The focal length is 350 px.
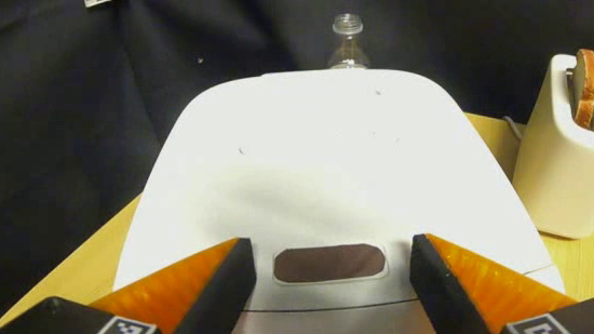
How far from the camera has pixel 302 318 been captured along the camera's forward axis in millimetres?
147

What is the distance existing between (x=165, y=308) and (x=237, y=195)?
0.11 metres

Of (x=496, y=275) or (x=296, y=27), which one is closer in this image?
(x=496, y=275)

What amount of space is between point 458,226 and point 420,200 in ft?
0.09

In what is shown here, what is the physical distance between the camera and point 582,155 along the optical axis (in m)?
0.24

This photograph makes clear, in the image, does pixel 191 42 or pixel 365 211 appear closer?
pixel 365 211

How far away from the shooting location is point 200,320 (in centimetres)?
9.9

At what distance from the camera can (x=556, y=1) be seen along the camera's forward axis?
1.190ft

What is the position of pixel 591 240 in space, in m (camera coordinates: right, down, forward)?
(0.359, 0.131, 0.310)

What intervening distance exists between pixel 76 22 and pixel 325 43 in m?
0.55

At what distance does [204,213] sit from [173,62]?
0.66 meters

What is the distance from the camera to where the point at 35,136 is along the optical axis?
618 millimetres

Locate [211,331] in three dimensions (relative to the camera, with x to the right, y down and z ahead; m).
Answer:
(-0.030, 0.066, 0.105)

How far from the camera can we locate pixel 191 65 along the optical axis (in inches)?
29.16

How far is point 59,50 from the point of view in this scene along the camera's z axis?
0.58 metres

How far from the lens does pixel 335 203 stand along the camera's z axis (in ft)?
0.63

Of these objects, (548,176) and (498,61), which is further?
(498,61)

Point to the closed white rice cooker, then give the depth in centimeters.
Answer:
(324, 182), 20.5 centimeters
